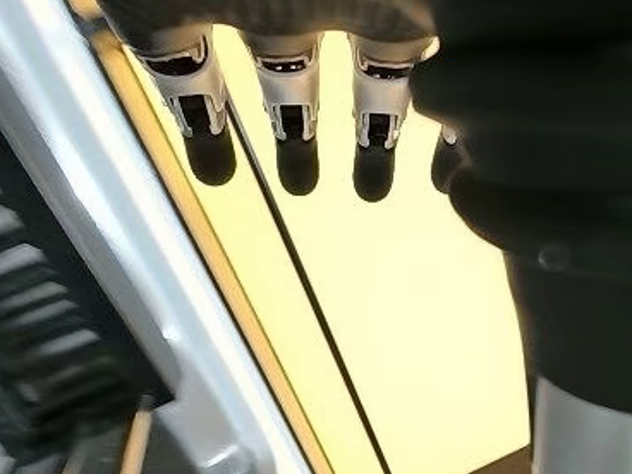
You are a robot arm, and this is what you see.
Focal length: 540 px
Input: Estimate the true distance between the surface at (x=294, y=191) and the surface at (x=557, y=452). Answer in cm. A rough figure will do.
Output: 13 cm
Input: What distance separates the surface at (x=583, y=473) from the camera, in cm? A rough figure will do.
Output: 7 cm
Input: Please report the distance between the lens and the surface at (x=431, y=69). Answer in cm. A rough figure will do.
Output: 6 cm
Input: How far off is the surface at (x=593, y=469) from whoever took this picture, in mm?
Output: 68 mm
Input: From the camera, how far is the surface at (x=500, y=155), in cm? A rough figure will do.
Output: 6 cm
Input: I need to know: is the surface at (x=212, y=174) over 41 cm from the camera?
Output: no
